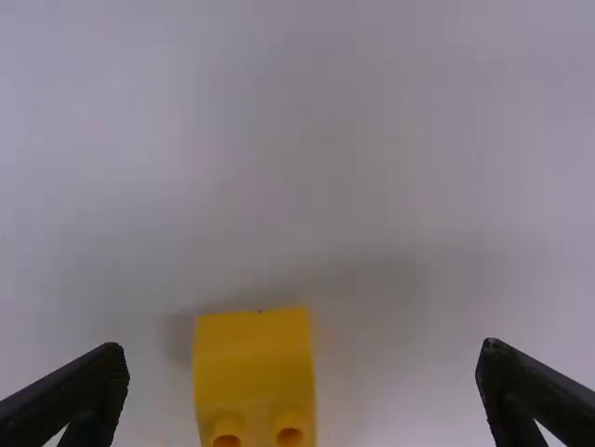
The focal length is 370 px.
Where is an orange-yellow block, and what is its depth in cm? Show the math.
Location: (253, 365)
Edges: (194, 383), (313, 376)
Apparent size = sqrt((313 - 194)^2 + (383 - 376)^2) = 119 px
Actual size ≈ 3.0 cm
Distance from the camera = focal length * actual size / apparent size = 370 * 3.0 / 119 = 9.3 cm
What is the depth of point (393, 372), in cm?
11.8
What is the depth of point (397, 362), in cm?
11.7
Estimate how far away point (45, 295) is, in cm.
9.8
